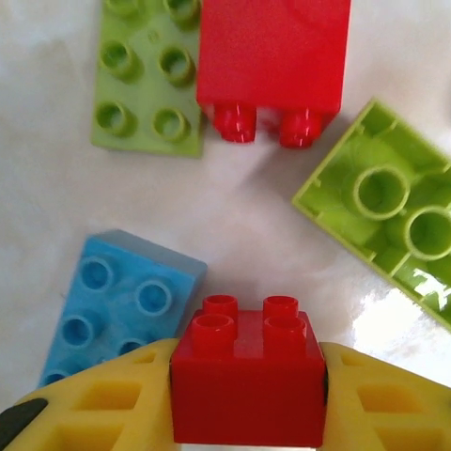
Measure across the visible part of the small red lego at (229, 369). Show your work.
Real size ≈ 3.2 cm
Edges: (169, 368), (327, 373)
Size in pixels = √((327 - 169)² + (373 - 368)²) = 158 px
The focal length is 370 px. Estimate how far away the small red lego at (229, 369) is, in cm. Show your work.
Depth = focal length × real size / size in pixels = 370 × 3.2 / 158 = 7.5 cm
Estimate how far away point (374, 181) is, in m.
0.103
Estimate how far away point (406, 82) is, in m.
0.107
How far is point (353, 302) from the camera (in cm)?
11.3
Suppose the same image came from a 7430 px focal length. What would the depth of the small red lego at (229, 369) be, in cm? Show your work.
Depth = focal length × real size / size in pixels = 7430 × 3.2 / 158 = 150.5 cm
